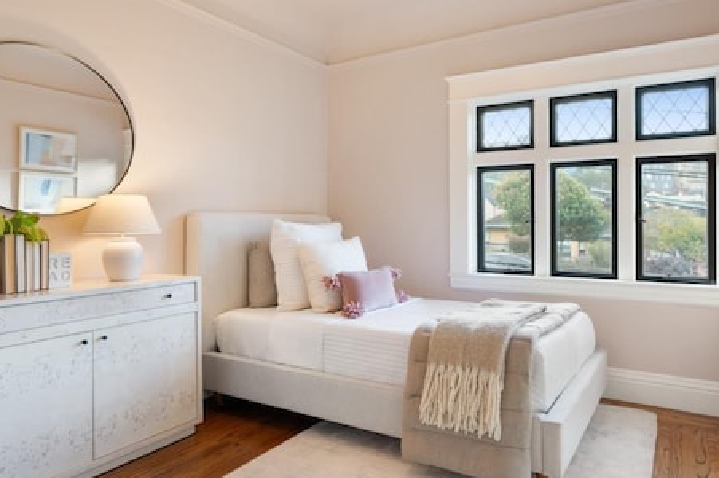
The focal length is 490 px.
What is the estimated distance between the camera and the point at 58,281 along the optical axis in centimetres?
251

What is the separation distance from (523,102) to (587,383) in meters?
2.04

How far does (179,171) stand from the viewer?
325cm

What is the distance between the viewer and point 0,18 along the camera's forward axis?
2488mm

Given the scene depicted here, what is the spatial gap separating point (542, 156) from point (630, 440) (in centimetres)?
187

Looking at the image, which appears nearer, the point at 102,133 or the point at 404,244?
the point at 102,133

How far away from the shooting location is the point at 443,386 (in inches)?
85.7

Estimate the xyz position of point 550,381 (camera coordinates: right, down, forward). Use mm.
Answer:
(848, 628, 2103)

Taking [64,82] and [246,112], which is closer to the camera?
[64,82]

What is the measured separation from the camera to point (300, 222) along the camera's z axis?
3935mm

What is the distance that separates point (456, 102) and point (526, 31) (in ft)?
2.31

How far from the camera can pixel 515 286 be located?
3.42 meters

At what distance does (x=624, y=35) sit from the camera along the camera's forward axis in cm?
297

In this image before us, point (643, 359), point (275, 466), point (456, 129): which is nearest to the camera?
point (275, 466)

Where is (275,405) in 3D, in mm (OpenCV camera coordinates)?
(-464, 944, 2907)

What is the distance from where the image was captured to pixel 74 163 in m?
2.75

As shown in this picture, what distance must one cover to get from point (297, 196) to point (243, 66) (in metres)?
1.08

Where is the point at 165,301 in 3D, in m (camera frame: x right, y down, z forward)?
(-1.01, 0.33, 2.74)

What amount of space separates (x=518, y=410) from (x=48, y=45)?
2.87 metres

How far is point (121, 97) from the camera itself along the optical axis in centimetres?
293

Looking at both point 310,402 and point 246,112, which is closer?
point 310,402

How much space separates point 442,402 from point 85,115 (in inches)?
93.6

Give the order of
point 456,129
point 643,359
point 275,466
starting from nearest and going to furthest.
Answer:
point 275,466 < point 643,359 < point 456,129
